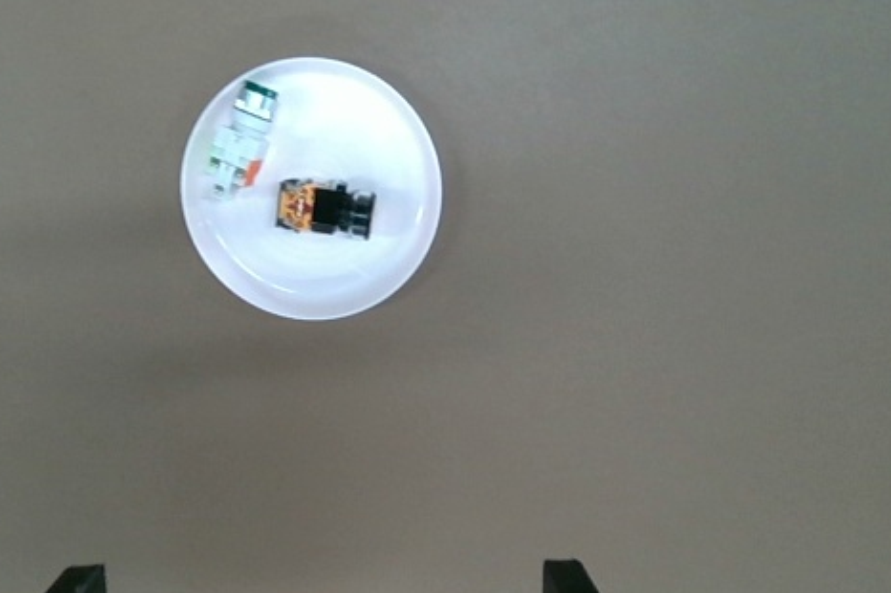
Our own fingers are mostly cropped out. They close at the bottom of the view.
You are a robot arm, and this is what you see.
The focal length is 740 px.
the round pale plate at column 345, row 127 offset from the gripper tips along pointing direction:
37.7 centimeters.
